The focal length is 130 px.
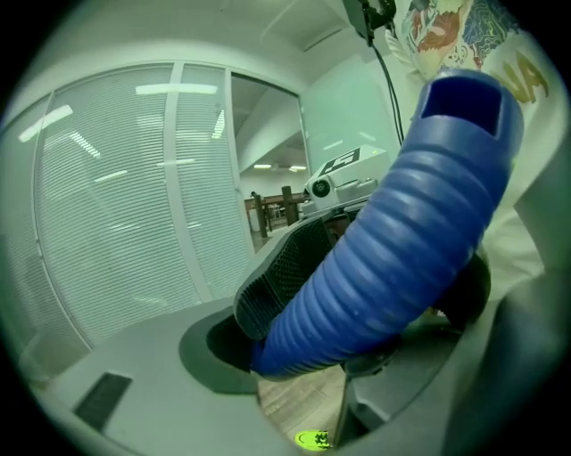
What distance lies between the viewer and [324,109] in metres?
1.185

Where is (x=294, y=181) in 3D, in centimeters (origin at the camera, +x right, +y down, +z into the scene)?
(19.9, -184.8, 517.1)

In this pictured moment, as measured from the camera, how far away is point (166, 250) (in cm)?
73.4

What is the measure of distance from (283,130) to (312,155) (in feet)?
4.622

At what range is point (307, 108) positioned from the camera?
52.39 inches

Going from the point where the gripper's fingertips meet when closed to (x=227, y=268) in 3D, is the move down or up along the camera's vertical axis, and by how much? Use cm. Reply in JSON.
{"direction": "down", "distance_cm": 28.0}

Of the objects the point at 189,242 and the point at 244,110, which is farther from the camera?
the point at 244,110

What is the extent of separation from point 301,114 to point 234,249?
178.2 cm

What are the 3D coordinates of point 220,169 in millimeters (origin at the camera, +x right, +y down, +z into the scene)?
(-532, -450, 929)

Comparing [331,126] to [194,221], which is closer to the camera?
[194,221]

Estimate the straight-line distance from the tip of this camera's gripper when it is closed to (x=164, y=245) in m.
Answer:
1.065

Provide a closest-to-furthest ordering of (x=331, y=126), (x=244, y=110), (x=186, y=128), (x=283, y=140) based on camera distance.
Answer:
(x=186, y=128) → (x=331, y=126) → (x=283, y=140) → (x=244, y=110)

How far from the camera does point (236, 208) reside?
1039 mm

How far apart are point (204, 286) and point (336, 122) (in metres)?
1.948

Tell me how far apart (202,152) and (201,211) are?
444 mm

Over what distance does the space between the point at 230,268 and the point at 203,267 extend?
21.3 centimetres

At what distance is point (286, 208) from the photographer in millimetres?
2873

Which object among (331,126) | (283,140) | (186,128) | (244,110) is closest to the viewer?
(186,128)

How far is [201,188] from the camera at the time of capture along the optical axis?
0.855m

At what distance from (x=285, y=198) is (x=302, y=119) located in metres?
1.580

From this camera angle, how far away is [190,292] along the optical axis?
83.1 cm

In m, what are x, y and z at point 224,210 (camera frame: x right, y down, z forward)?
(-0.506, -0.133, 0.979)

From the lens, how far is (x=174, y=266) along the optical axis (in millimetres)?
767

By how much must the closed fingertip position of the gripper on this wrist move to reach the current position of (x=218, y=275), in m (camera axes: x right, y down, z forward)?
(-0.578, 0.330, 0.857)

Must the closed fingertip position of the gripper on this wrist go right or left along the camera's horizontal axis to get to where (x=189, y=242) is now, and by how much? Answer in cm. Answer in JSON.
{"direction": "left", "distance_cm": 71.9}

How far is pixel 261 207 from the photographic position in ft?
12.514

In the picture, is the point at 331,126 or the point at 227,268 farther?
the point at 331,126
